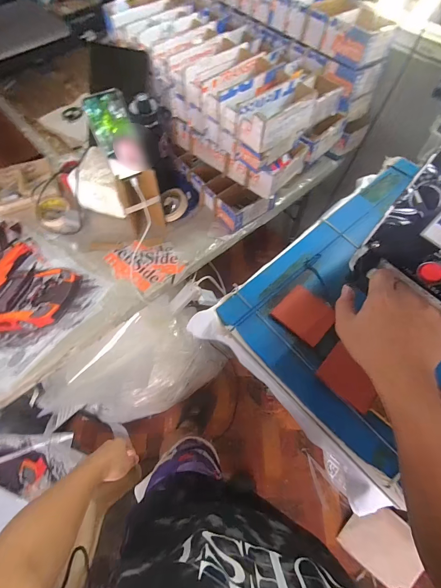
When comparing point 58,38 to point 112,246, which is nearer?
point 112,246

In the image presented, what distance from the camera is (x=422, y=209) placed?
0.30m

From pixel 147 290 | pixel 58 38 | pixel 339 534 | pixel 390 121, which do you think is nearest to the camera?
pixel 147 290

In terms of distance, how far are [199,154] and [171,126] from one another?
0.390 ft

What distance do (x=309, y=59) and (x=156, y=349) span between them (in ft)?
3.06

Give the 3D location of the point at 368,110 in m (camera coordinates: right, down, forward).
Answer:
(0.471, -0.583, 0.967)

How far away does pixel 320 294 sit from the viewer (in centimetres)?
55.5

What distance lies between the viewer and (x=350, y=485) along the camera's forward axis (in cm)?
52.1

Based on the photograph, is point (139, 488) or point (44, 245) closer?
point (139, 488)

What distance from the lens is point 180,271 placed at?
0.79 metres

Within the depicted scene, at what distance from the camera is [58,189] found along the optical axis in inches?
35.92

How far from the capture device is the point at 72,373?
913 millimetres

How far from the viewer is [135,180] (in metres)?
0.72

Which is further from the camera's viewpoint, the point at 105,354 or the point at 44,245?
the point at 105,354

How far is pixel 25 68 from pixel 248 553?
5.936 ft

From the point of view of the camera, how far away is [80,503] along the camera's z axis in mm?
425

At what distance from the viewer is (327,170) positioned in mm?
1013

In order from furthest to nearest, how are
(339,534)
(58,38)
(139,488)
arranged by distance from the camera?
1. (58,38)
2. (339,534)
3. (139,488)

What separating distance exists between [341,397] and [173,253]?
54.7cm

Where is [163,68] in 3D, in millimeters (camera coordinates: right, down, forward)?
(-138, -543, 732)

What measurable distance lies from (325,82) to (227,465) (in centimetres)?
140.2

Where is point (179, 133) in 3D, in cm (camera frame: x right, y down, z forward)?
(-11.8, -46.3, 87.3)

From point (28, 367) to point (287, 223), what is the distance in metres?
1.37
